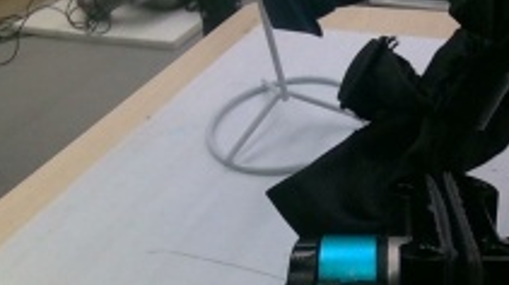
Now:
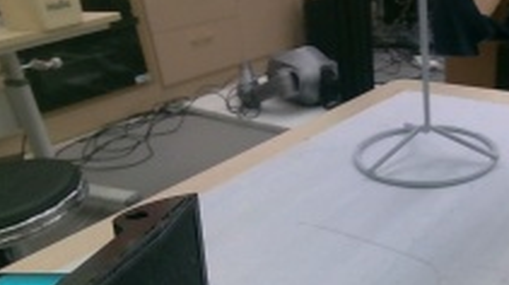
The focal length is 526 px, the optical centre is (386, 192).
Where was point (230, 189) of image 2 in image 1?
[61, 211]
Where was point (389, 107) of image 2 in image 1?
[241, 55]
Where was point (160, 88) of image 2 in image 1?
out of view
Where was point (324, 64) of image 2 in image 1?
out of view
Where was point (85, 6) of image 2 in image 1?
out of view
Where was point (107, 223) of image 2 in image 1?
out of view
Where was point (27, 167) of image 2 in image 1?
out of view
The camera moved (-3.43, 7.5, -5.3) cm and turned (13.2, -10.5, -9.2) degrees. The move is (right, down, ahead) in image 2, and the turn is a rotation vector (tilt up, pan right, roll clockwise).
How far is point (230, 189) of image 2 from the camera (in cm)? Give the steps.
Same point in image 1: (61, 211)
Lens distortion: small
Corrected for the turn = (61, 211) rotated by (-13.2, 10.5, 9.2) degrees = (168, 286)
Disparity in y = 286 − 189 = 97 px
Pixels from centre = 286 − 192 = 94 px
Depth = (focal length × move down − pixels from centre × move ahead) / disparity = (526 × 7.5 − 94 × (-5.3)) / 97 = (3945 − (-498.2)) / 97 = 4443.2 / 97 = 45.8 cm
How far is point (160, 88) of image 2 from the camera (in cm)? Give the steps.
Same point in image 1: out of view, so can't triangulate
Depth ≈ 277.5 cm
